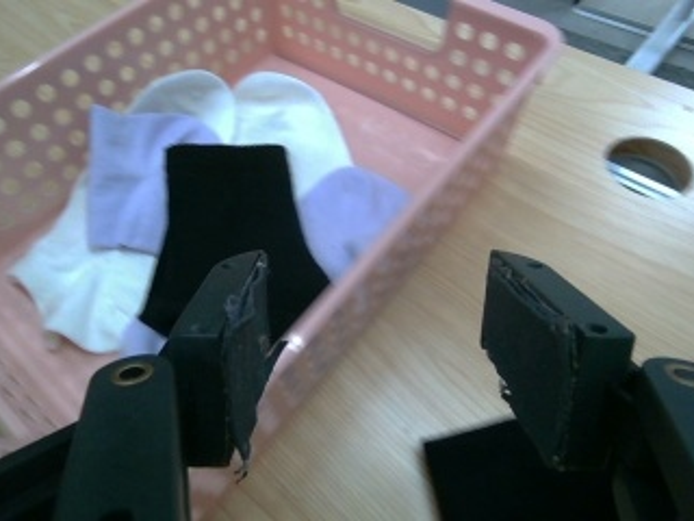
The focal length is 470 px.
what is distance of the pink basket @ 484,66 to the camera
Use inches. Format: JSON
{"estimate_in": 10.3}
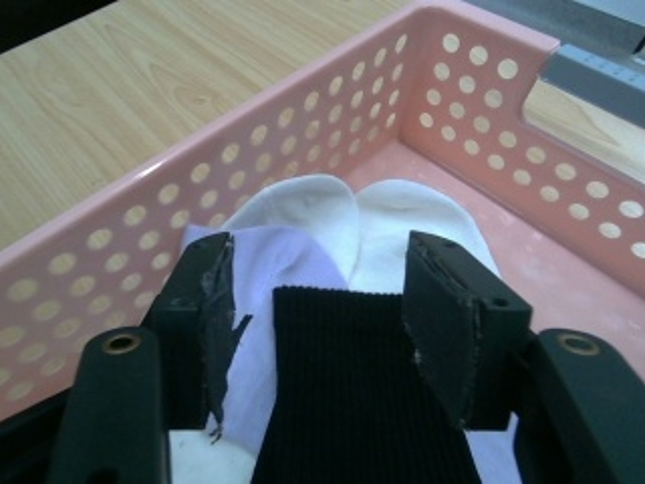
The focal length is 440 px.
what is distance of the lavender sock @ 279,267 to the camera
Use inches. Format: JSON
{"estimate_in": 8.0}
